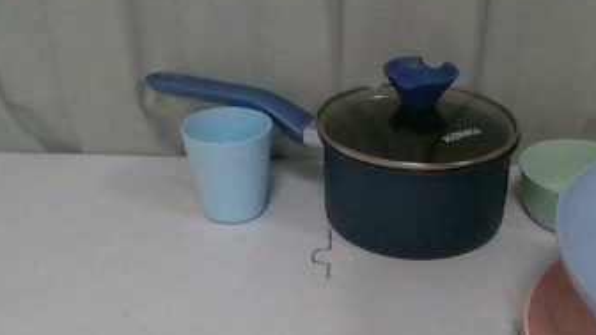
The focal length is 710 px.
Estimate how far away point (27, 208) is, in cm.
63.3
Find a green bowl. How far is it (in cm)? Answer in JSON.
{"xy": [550, 163], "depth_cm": 67.0}
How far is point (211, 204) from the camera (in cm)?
61.0
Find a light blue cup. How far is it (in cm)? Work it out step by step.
Pixel: (227, 137)
Edges: (227, 107), (227, 222)
Size in the image = 222 - 107 = 115 px
Physical size ~ 10.3 cm
Distance from the camera = focal length * physical size / size in the image = 710 * 10.3 / 115 = 63.6 cm
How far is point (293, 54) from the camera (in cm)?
64.5
